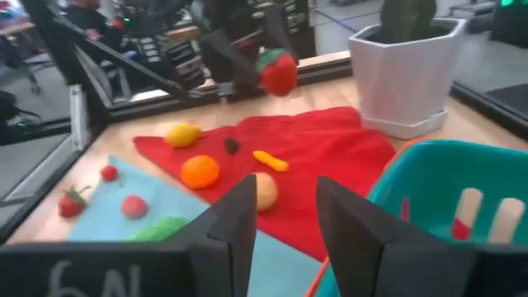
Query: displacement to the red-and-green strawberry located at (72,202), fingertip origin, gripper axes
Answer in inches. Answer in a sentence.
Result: Head 11.3 inches left, 6.0 inches down and 9.1 inches forward.
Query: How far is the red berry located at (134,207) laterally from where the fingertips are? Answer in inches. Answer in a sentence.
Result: It's 7.1 inches left.
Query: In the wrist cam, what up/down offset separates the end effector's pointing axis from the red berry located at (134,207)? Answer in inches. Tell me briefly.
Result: 5.6 inches down in the wrist view.
